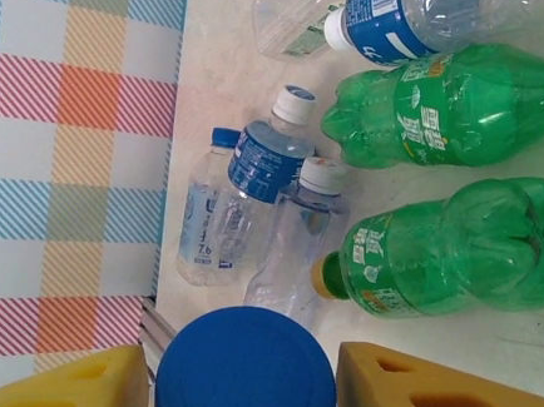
Which one would be bigger if you held them side by side, the green plastic bottle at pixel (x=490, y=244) or the white cap at pixel (x=295, y=104)?
green plastic bottle

Compared with the green plastic bottle, is the blue cap at pixel (x=245, y=390) closer to the camera or farther from it?
closer

Relative to the green plastic bottle at pixel (x=490, y=244), where is the white cap at pixel (x=295, y=104) along the camera's left/right, up/down and forward/back axes? Report lengths in centimeters.
left: 6.4 / up: 8.8 / forward: 16.6

With the blue cap at pixel (x=245, y=390) as the reference, is the green plastic bottle to its left or right in the image?
right

Starting from the blue cap at pixel (x=245, y=390), which way in the image do you go to reach the white cap at pixel (x=295, y=104): up or down?
up

